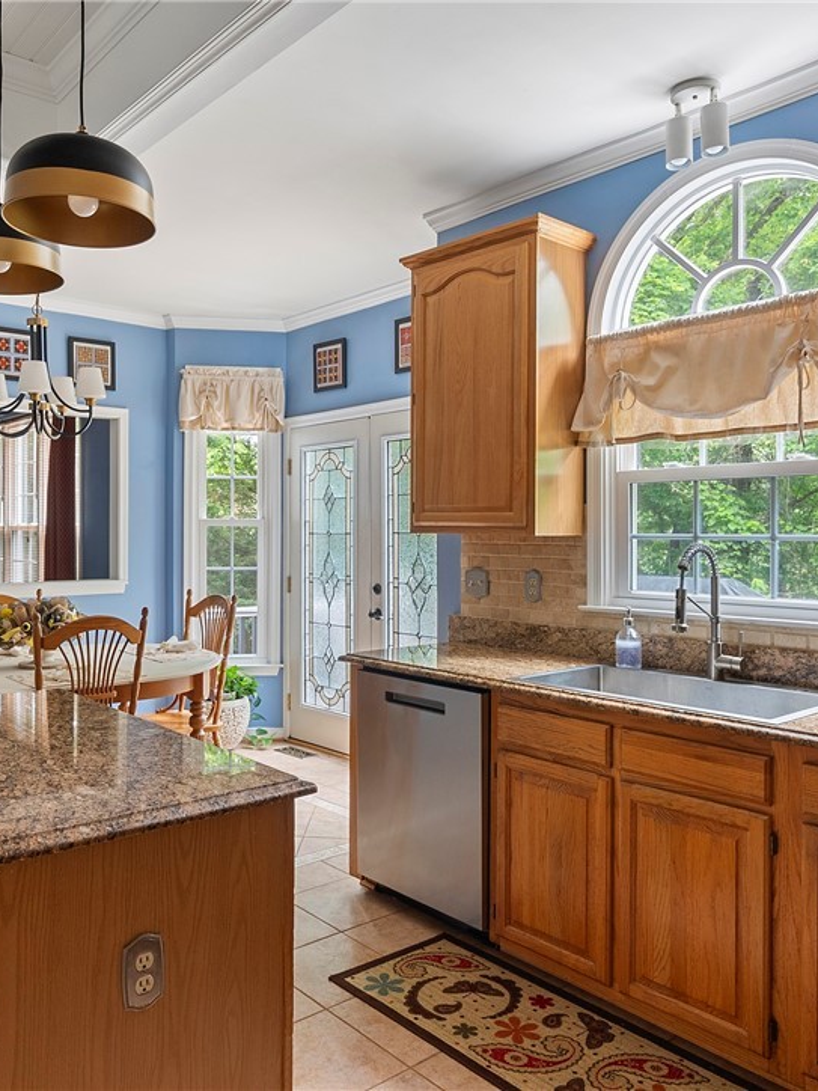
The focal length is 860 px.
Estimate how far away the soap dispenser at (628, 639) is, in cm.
279.0
